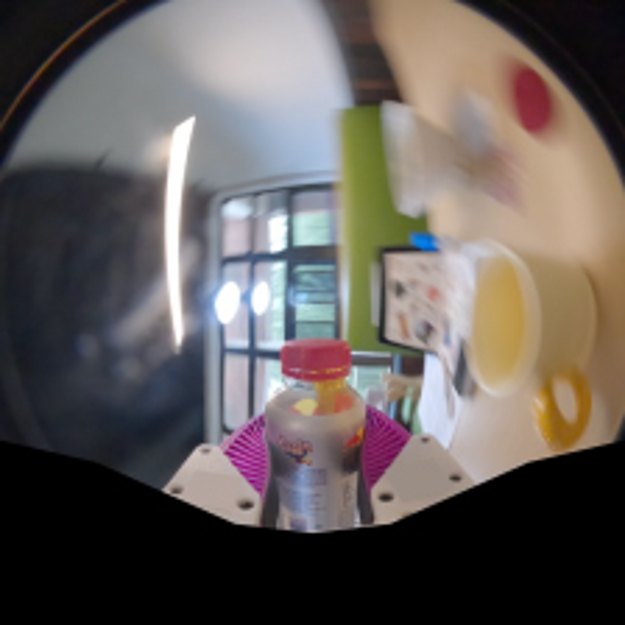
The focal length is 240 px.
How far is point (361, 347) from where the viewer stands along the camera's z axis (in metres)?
1.240

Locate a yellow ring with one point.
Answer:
(567, 411)

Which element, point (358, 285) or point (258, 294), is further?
point (258, 294)

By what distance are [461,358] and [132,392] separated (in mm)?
2920

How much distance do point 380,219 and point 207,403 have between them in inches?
135.49

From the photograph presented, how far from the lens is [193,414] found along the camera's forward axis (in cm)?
296.2

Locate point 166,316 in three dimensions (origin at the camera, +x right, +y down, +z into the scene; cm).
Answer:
(-181.8, 6.9, 260.1)

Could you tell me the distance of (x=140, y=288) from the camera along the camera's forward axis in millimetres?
2210

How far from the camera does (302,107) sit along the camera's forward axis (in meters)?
1.344

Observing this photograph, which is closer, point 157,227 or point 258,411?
point 157,227

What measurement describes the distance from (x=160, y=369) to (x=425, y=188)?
3.110 meters

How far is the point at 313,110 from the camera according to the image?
4.553 ft

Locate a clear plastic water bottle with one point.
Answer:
[316, 447]

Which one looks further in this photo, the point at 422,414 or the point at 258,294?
the point at 258,294

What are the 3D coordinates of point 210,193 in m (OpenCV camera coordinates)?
(-1.592, -1.804, 3.201)

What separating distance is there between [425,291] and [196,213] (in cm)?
345.2

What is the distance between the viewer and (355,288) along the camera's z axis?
3.923 feet

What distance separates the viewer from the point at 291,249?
3171 millimetres

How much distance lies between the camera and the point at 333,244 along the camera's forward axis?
9.946ft

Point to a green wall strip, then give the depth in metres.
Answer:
(364,196), 1.093 metres
